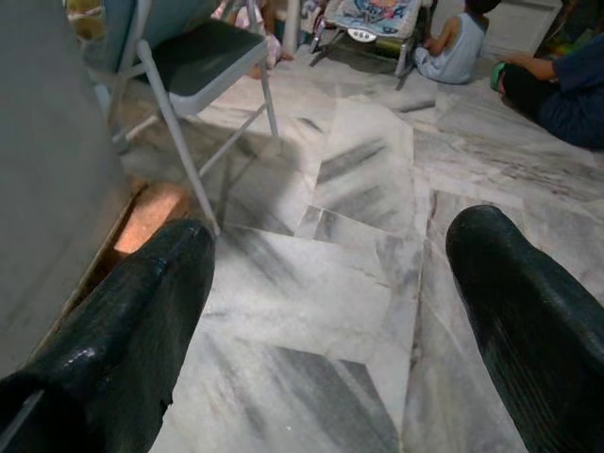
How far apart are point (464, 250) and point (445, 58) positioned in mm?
1839

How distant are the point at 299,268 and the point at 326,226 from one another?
0.169m

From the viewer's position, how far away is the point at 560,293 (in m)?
0.066

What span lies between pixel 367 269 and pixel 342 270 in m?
0.069

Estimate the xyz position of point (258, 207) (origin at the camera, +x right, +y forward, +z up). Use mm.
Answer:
(-131, 1132, 47)

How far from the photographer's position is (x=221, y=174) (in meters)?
1.212

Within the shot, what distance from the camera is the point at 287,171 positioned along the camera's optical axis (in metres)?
1.248

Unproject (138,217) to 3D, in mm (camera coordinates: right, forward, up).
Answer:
(-346, 809, 12)

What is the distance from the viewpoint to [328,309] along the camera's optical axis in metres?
0.935

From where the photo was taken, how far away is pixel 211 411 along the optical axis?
0.762 m

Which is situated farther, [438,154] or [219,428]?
[438,154]

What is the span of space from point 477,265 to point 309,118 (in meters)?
1.431

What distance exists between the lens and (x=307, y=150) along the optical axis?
52.35 inches

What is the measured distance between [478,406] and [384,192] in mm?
647

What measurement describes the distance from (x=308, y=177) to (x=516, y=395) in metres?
1.177

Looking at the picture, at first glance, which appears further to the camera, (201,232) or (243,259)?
(243,259)

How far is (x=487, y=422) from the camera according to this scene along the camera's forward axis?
801 mm

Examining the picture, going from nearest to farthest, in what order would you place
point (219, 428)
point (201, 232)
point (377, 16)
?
point (201, 232) < point (219, 428) < point (377, 16)

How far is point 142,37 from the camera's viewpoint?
694 millimetres

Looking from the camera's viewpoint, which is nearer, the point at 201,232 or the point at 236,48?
the point at 201,232

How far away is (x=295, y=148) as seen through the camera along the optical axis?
1331mm

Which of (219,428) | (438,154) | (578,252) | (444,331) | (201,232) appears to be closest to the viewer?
(201,232)

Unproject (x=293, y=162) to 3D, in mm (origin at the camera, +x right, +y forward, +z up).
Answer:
(-32, 1280, 200)
